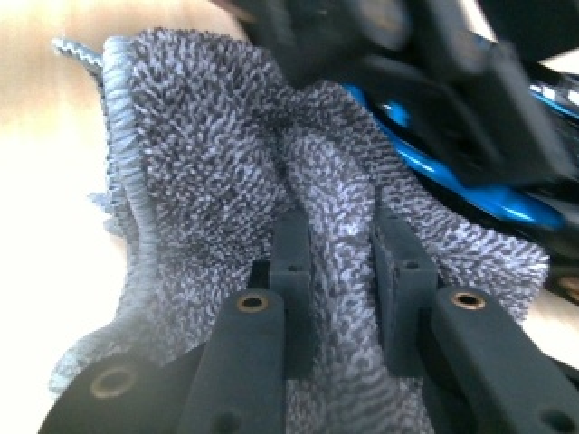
1. hey which is further back, pixel (58, 290) or the grey cloth near (219, 181)
Pixel (58, 290)
2. Guess how far pixel (373, 158) is from the lens. I need it in cm. No need to be exact.
Approx. 9 cm
3. How far back from the lens is pixel (250, 302) (cm)? No need to be exact.
Approx. 7 cm
4. What distance separates pixel (502, 270) from pixel (373, 131) (cm)? No need to be exact.
Approx. 4 cm
5. Compute the norm of the vector from pixel (58, 290) to the grey cloth near (219, 181). I need it in cm. No need to be exact.
Approx. 7 cm
6. does pixel (22, 275) sit closer to the lens than pixel (373, 131) does
Reply YES or NO.
NO
